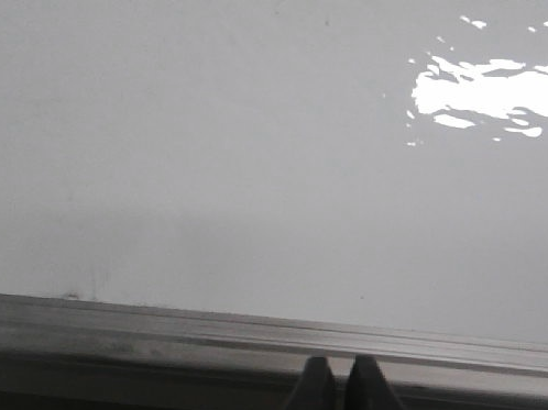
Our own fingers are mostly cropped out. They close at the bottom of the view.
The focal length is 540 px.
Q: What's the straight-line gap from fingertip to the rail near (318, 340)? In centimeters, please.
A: About 6.8 centimeters straight-line.
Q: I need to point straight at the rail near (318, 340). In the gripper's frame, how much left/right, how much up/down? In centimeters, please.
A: Go 0.7 centimeters left and 2.4 centimeters down.
